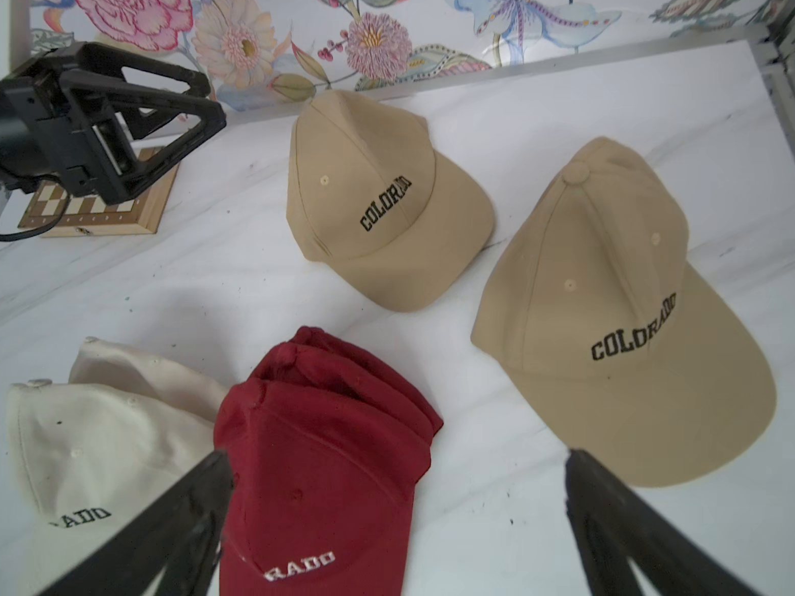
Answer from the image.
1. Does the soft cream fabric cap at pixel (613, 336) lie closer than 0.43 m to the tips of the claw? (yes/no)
yes
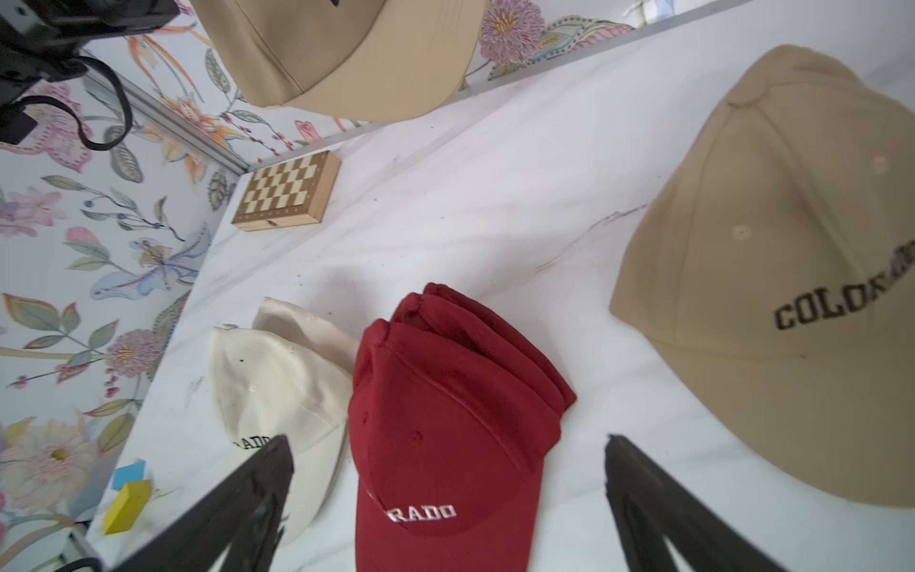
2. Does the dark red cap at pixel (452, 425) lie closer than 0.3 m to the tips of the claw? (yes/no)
yes
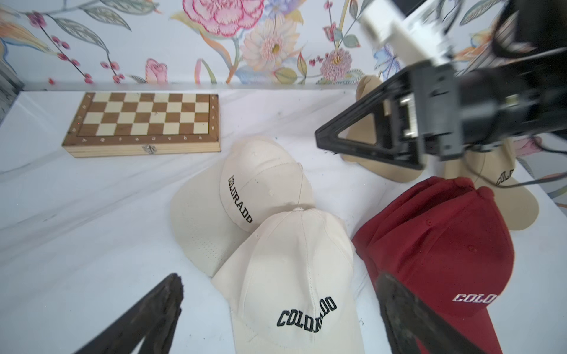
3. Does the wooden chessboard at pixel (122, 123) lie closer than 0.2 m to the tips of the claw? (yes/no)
no
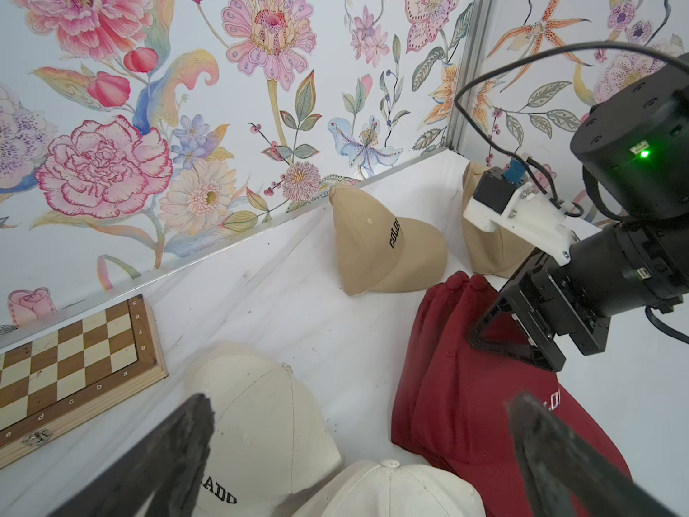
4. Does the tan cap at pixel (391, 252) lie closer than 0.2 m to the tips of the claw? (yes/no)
no
